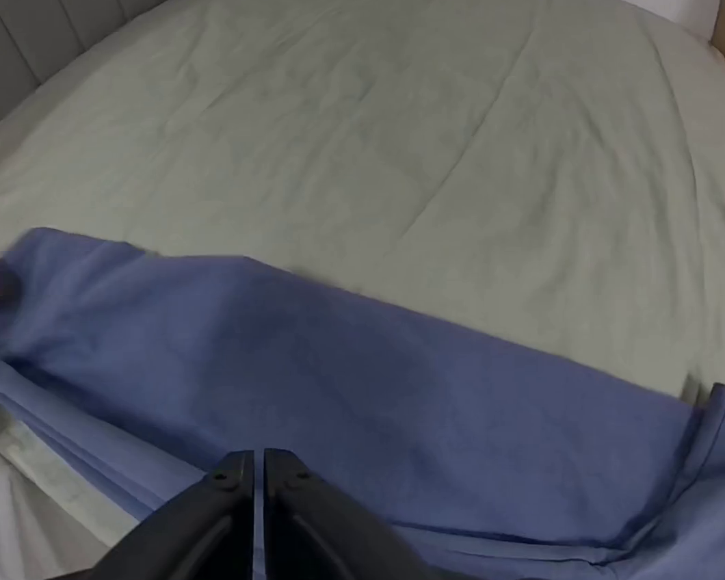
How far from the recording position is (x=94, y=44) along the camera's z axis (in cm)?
62.2

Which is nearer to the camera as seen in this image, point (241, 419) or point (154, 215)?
point (241, 419)

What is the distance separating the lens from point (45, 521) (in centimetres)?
17.1

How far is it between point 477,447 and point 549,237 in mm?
149

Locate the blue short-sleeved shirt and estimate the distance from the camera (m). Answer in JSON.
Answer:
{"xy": [380, 394], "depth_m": 0.189}

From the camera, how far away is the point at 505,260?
241mm

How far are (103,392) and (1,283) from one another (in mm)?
153

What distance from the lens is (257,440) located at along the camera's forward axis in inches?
6.83

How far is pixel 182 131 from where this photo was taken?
0.334 m

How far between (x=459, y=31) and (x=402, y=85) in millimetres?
185

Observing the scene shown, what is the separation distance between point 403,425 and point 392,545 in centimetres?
11.8

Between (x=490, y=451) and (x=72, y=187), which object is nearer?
(x=490, y=451)

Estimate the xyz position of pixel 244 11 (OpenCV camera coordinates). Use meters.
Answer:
(-0.173, -0.494, 0.549)

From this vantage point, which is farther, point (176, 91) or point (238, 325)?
point (176, 91)

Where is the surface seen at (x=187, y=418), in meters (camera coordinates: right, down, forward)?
(-0.087, 0.067, 0.176)

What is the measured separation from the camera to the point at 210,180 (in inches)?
11.36

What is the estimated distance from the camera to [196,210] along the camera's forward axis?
0.271m

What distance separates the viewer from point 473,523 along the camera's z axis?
15.7 cm
